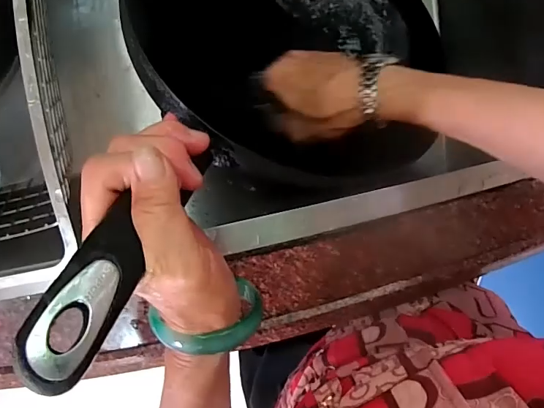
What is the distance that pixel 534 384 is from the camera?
175 millimetres

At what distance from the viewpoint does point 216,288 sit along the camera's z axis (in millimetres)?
201

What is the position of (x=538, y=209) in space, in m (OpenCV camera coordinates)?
(0.271, 0.009, 0.404)

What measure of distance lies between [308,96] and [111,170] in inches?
6.47

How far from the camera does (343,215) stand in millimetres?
357

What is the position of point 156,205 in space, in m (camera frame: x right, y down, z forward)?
(-0.049, 0.001, 0.185)

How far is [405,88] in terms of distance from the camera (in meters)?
0.281

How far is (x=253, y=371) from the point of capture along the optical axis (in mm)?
553

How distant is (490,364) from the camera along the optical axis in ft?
0.679

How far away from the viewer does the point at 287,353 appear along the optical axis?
0.546 metres

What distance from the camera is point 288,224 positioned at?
1.146ft

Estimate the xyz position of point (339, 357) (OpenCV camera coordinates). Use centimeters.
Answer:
(5.6, 13.4, 37.4)

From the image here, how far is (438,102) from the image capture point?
276mm
